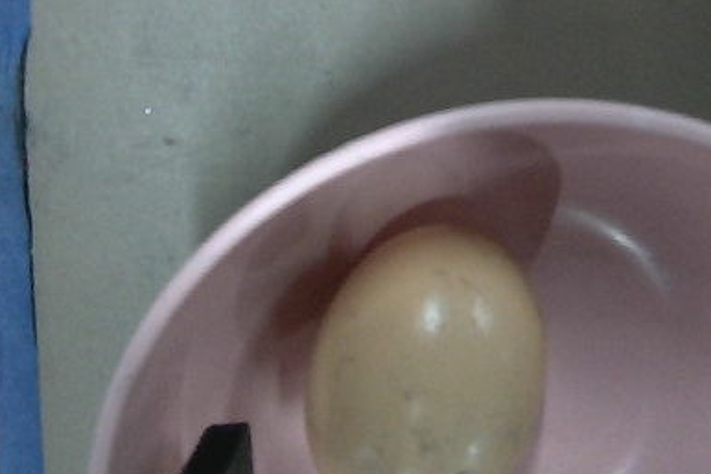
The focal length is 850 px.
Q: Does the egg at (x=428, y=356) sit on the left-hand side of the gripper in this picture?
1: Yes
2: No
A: 1
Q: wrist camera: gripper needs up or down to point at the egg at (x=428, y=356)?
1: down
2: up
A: 2
